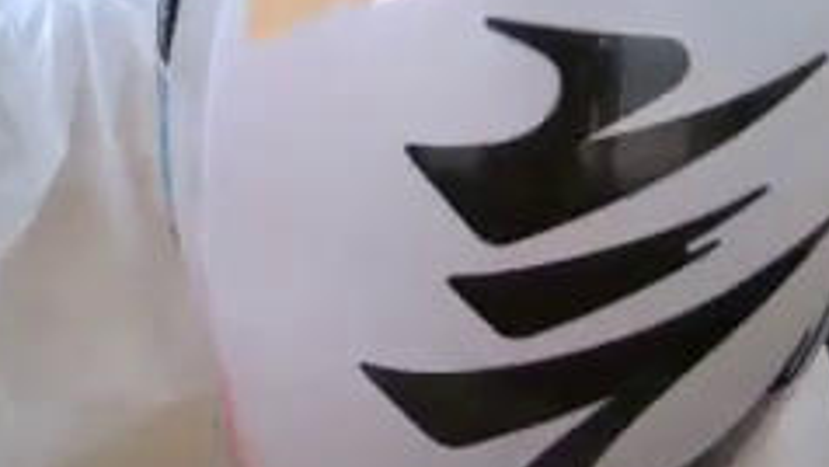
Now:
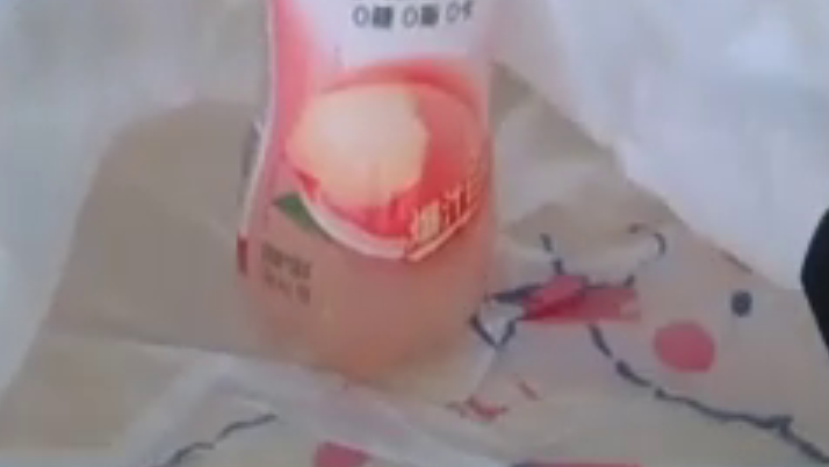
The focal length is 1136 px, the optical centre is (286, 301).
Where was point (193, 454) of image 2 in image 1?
out of view
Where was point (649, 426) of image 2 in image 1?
out of view
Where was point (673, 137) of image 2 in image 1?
out of view
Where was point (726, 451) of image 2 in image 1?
out of view
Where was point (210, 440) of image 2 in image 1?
out of view
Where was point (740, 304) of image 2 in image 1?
out of view
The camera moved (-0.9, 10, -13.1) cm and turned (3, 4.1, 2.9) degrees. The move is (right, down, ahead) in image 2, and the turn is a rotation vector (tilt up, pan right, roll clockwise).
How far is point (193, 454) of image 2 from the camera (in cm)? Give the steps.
Same point in image 1: out of view, so can't triangulate
Depth by eye ≈ 27.5 cm
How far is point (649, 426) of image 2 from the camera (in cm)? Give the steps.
Same point in image 1: out of view, so can't triangulate
Depth by eye ≈ 28.4 cm
